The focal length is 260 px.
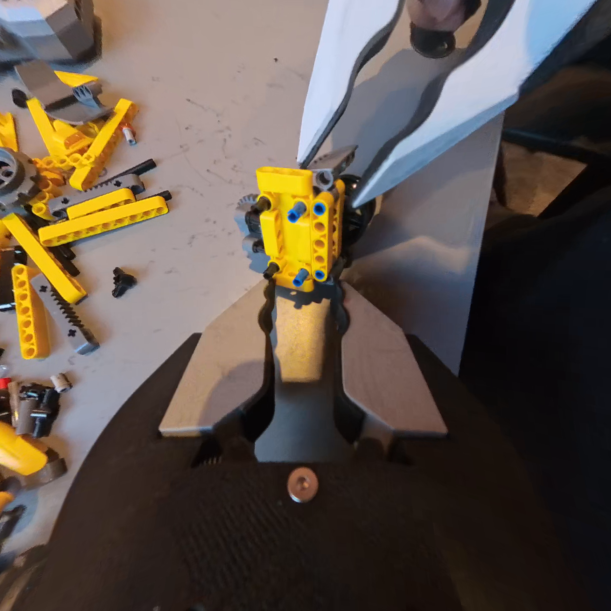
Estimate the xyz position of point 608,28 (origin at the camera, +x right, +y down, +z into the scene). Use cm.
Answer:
(9.0, -8.2, 7.6)

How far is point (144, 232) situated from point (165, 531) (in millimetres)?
164

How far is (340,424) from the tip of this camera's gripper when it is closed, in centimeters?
9.2

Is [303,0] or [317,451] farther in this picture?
[303,0]

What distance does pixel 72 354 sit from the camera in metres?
0.144

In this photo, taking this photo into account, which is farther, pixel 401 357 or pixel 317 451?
pixel 317 451

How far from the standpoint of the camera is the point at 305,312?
0.497 ft

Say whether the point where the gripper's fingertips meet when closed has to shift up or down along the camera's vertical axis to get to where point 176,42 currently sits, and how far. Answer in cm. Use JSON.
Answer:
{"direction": "up", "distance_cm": 18.4}

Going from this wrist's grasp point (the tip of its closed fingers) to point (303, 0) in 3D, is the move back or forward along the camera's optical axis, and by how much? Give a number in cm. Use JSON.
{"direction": "forward", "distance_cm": 5.2}

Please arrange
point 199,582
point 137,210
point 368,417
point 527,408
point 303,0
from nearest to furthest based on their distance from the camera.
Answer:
point 199,582 → point 368,417 → point 527,408 → point 137,210 → point 303,0

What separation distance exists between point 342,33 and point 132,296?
0.157m

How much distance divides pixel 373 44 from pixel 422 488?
0.422 ft

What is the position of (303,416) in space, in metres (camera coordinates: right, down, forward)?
(-0.001, 0.060, 0.139)

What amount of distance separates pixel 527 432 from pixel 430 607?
5.28 inches

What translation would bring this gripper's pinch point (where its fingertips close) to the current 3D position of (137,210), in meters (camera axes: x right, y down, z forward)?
(-0.101, -0.042, 0.002)

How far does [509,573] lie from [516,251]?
0.187 meters

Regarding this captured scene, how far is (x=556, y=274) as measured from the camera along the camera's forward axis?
0.475 feet

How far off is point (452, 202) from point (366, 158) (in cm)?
6.4

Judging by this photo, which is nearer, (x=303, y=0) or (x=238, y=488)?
(x=238, y=488)

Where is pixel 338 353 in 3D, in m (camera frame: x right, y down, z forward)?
(0.011, 0.016, 0.086)

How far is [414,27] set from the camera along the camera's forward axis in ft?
0.624

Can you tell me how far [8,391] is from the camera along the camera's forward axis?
0.136 m

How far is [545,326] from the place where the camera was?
13.9 centimetres

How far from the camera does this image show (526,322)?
14.6cm

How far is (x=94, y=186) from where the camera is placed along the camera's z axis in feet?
0.530

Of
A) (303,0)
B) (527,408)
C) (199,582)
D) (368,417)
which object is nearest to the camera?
(199,582)

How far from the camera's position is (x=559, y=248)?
0.151m
